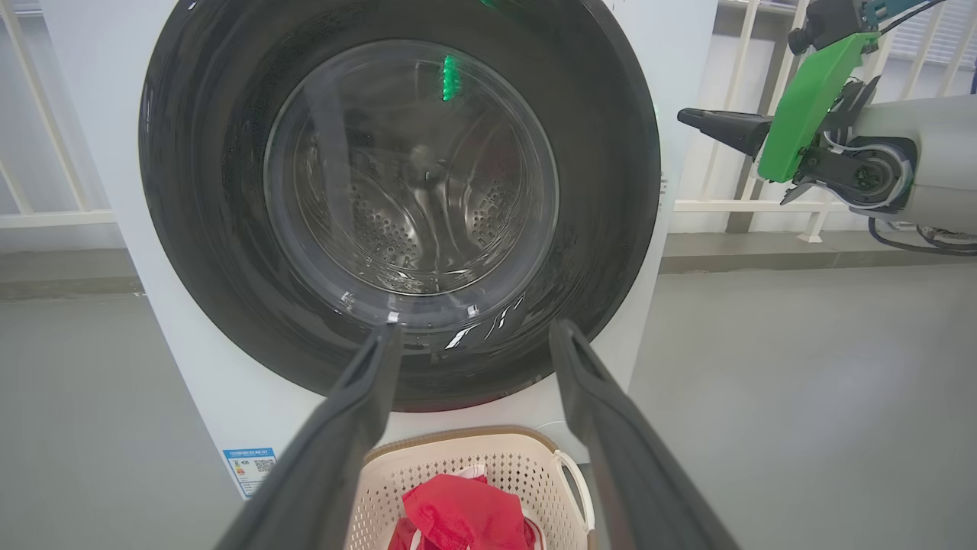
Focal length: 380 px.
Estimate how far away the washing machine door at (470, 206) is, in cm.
34.0
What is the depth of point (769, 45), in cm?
121.1
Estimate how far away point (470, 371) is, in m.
0.433
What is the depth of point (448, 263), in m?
0.457
